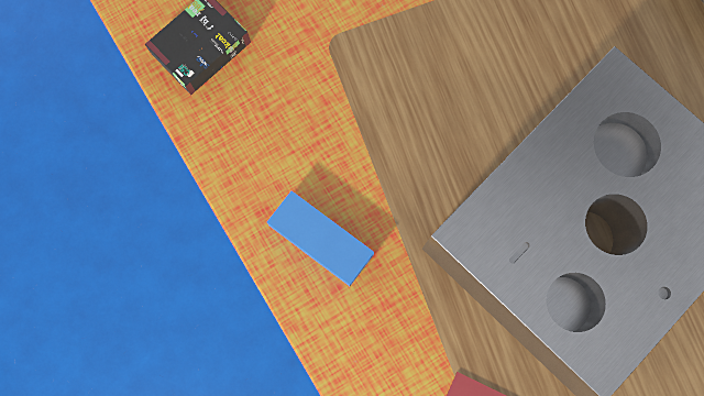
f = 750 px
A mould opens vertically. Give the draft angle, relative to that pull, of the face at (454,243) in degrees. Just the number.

90

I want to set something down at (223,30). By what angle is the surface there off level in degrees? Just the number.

0

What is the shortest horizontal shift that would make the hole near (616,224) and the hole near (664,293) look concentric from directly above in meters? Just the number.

0.06

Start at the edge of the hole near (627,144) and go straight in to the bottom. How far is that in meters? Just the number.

0.03

